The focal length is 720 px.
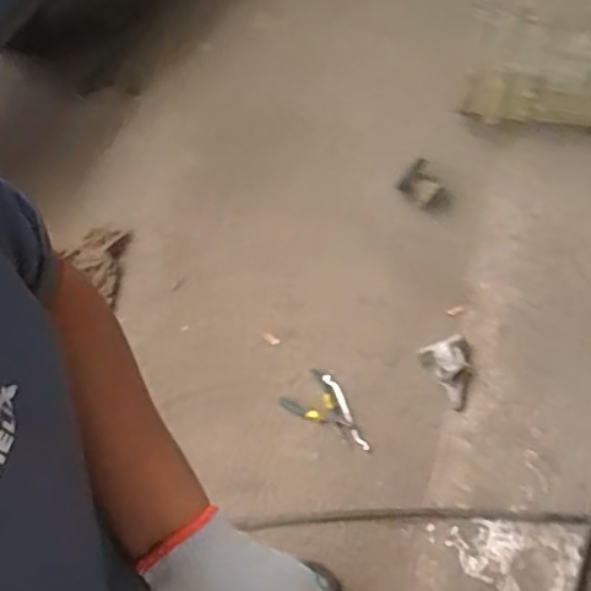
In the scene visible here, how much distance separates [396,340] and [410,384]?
0.351 feet

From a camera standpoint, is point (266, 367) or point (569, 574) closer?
point (569, 574)

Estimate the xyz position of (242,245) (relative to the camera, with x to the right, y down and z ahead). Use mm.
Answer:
(-135, -128, 1868)

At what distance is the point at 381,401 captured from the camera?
1550 millimetres

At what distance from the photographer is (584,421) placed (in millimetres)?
1446

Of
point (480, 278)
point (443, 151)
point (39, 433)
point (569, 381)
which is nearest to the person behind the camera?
point (39, 433)

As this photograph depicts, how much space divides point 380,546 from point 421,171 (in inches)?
34.98

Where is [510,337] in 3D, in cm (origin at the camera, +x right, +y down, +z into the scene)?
(47.9, 9.4, 157.8)

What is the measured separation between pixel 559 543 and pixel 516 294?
0.55 meters

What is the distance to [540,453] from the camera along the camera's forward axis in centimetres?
143.3

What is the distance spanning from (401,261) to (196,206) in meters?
0.57

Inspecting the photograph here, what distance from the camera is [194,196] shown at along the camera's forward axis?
193.8 centimetres

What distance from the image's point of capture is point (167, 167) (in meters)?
1.98

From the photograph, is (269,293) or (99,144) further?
(99,144)

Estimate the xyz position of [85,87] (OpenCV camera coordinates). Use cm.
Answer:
(-58.4, -58.1, 205.4)

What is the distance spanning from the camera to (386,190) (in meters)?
1.83

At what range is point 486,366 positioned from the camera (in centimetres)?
153.7

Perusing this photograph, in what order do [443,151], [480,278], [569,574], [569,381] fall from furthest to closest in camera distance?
[443,151] > [480,278] > [569,381] > [569,574]

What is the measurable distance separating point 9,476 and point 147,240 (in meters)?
1.53

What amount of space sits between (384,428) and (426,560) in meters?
0.28

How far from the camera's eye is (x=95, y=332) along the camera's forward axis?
509mm

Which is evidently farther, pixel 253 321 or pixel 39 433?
pixel 253 321

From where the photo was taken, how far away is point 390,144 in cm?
194.2
